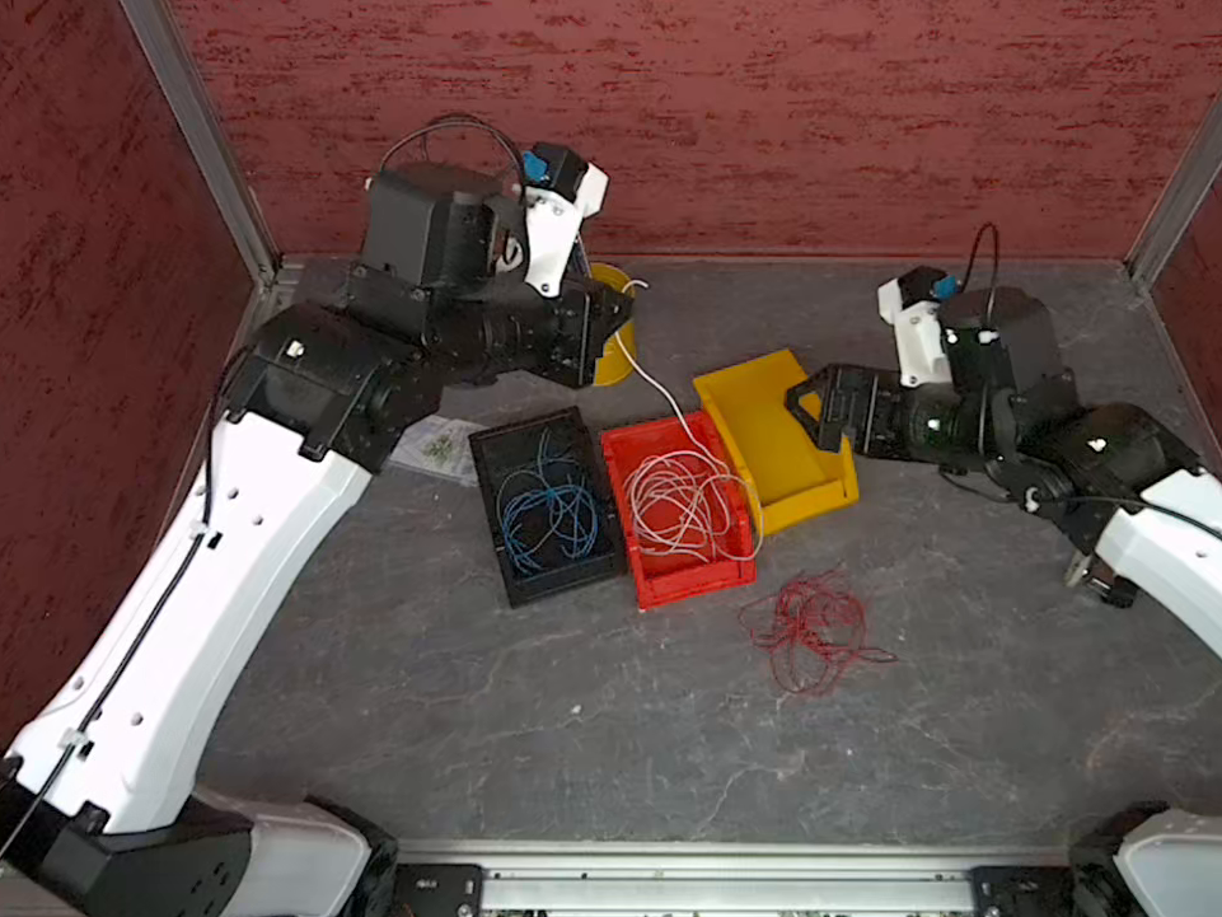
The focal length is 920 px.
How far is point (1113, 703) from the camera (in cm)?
87.0
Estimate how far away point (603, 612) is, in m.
0.927
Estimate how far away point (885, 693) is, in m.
0.876
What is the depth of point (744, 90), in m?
1.066
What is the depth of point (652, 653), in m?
0.900
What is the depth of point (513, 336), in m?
0.552
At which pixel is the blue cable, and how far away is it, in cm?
(561, 520), 95.0 cm
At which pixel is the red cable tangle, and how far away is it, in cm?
(809, 630), 91.5 cm
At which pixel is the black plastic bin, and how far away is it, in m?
(549, 492), 0.977 m
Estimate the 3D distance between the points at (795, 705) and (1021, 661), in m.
0.231
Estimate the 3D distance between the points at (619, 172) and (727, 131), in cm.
14.6
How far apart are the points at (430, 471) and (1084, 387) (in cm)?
78.4
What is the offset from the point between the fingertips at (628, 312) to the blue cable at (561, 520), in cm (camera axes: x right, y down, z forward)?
-8.0, 20.5, 27.5
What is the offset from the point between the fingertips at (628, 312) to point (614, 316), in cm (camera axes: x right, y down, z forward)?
-1.0, 0.3, -0.9
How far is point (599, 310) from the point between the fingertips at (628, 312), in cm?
10.2
